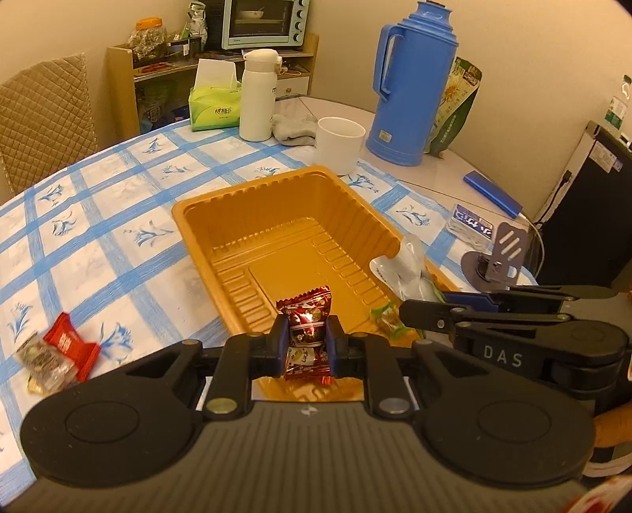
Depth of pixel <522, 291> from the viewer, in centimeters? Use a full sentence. The z-distance from the camera to pixel <522, 291> is 16.4 cm.
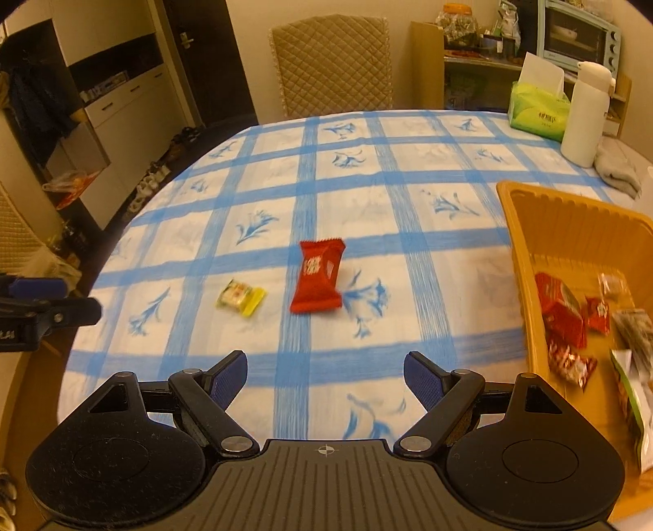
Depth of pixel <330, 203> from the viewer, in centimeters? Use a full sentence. The z-distance from the camera to pixel <330, 203> is 35.0 cm.
